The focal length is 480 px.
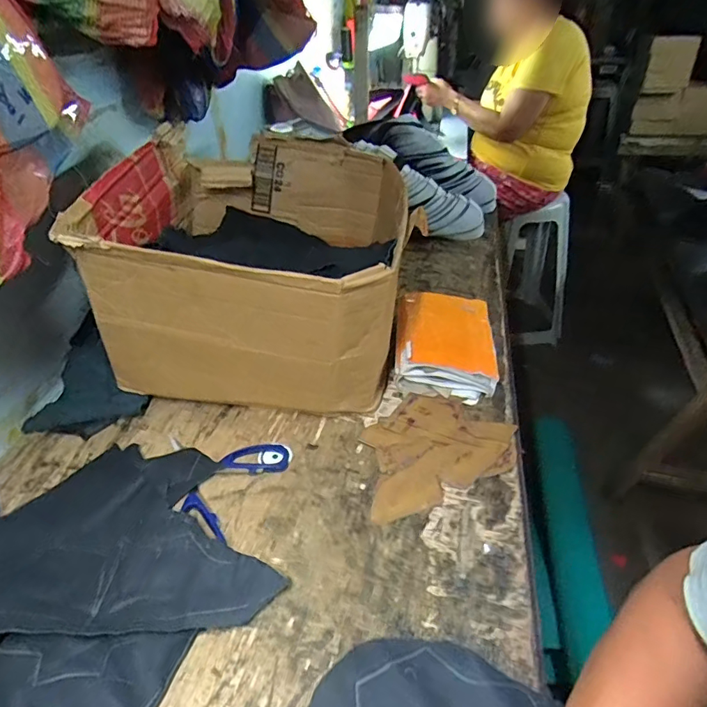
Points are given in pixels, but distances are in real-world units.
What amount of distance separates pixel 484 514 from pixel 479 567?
60mm

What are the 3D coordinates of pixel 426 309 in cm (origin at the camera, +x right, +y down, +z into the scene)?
(11.1, -6.7, 73.4)

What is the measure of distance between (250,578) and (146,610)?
0.296 ft

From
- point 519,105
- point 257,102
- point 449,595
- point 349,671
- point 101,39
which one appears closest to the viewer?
point 349,671

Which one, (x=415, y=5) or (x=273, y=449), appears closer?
(x=273, y=449)

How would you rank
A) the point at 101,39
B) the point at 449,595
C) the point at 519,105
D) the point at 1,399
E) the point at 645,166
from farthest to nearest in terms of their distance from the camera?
the point at 645,166, the point at 519,105, the point at 1,399, the point at 101,39, the point at 449,595

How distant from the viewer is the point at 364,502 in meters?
0.524

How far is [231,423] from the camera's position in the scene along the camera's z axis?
2.047 ft

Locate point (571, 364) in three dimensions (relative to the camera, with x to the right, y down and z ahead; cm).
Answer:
(84.0, 4.3, 185.2)

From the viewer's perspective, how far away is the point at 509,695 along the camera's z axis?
1.235ft

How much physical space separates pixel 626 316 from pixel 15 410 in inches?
76.51

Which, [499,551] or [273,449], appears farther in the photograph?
[273,449]

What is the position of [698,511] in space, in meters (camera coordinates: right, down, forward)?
(0.887, 0.407, 1.238)

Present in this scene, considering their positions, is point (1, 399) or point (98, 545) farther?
point (1, 399)

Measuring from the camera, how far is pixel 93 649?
0.395m

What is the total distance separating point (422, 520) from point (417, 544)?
1.15 inches

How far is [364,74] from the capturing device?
131.5 cm

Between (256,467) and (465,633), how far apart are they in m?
0.277

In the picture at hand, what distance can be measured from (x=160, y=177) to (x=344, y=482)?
1.634 feet

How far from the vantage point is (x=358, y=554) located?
478 millimetres

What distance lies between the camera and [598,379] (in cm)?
180.3

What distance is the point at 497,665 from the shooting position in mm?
398

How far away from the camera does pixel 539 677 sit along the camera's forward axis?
39.2 centimetres
